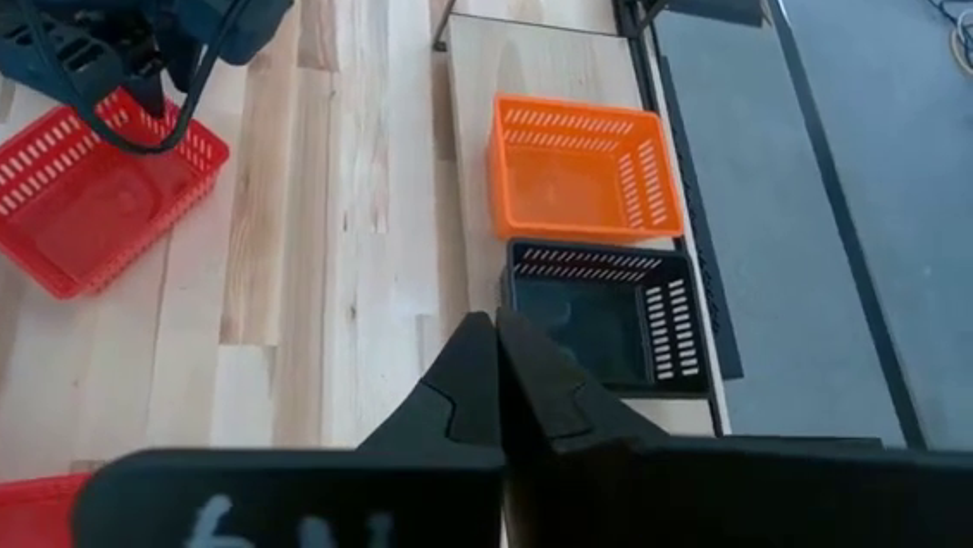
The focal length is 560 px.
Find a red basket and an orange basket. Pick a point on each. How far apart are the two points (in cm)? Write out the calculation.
Red basket: at (71, 202), depth ≈ 43.0 cm
Orange basket: at (581, 162), depth ≈ 51.9 cm
Difference in the image plane ≈ 42.3 cm
Depth difference = 51.9 − 43.0 = 8.9 cm
Distance = √(difference in the image plane² + depth difference²) = √(42.3² + 8.9²) = 43.2 cm
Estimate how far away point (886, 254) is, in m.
1.799
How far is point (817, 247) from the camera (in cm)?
173.0
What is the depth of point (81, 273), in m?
0.415
